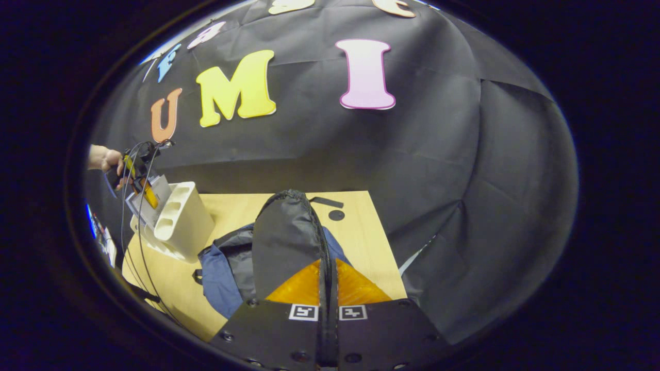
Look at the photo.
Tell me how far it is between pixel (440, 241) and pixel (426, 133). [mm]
597 mm
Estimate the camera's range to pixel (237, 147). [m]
0.569 m
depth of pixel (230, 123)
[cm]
50.7 cm
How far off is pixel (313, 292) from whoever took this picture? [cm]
8.8 cm
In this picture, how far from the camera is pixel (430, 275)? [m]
0.730 m
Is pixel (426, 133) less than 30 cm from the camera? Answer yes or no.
no
